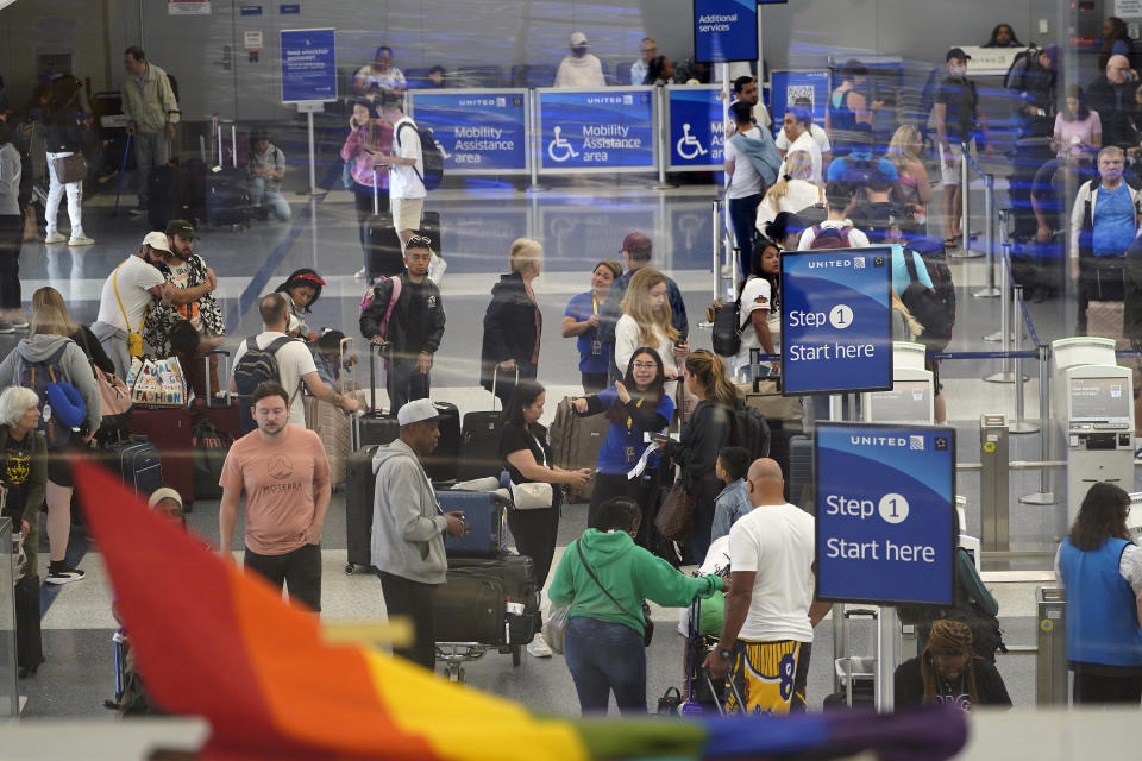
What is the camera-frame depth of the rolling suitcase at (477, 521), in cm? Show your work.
Edges: (439, 503), (507, 503)
Real span across the line of sight ≈ 30.4 cm
Span in the image = 507 - 439 = 68 px
Focal length ≈ 3120 px
Distance from the camera = focal length · real span / span in the image = 3120 · 30.4 / 68 = 1394.8 cm
